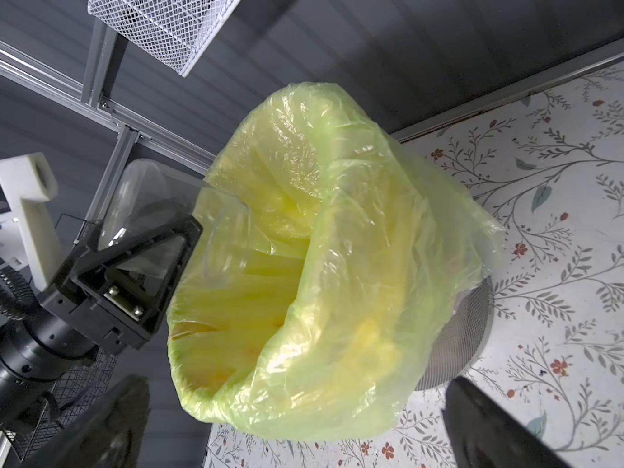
How far in front of the tool tip does the yellow-green bag at (301, 343) sit along the gripper's pointing direction, ignoring sideways offset, in cm?
5.5cm.
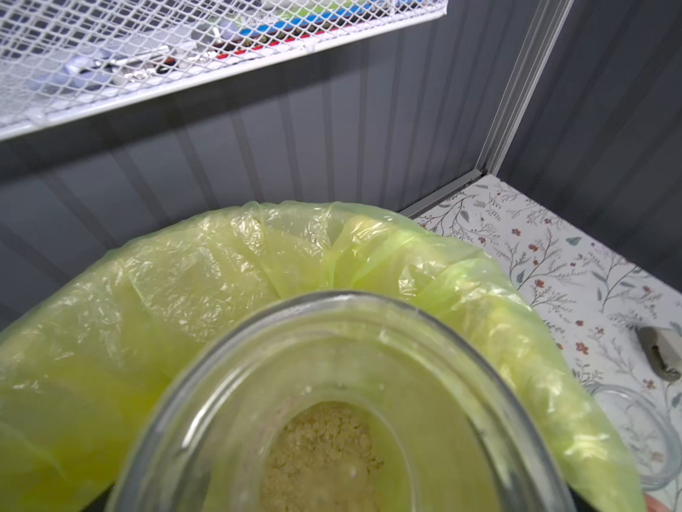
How far in front of the tool tip does the yellow-green bag at (37, 414) sit along the gripper's pointing direction, ignoring sideways offset, in cm?
2.9cm.
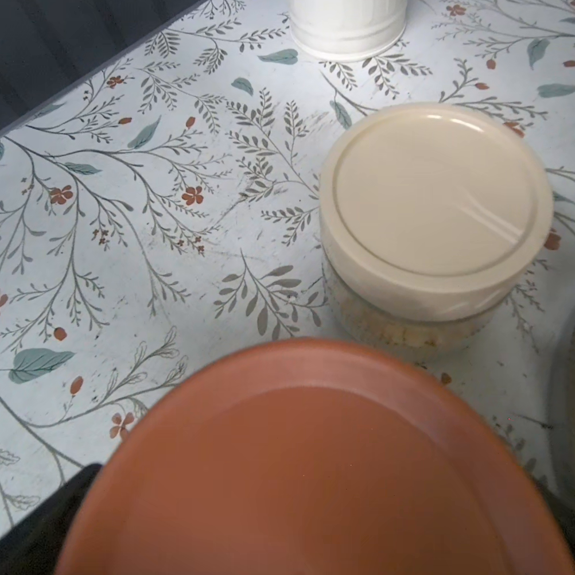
How far in front of the tool tip does the cream lid at (435, 195) sit along the gripper's pointing direction, ignoring sideways offset, in cm?
6.6cm.
